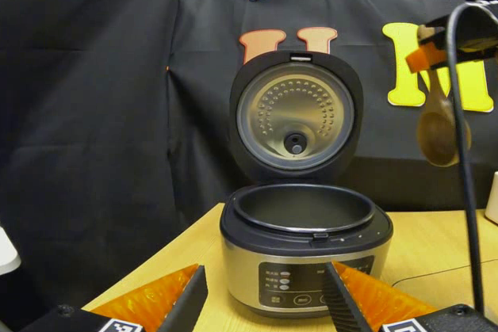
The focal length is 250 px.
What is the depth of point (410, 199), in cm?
64.1
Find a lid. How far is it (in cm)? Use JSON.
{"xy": [296, 87], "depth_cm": 36.2}
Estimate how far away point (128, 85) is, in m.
0.669
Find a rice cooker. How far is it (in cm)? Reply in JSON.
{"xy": [300, 222], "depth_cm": 25.0}
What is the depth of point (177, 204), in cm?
82.2
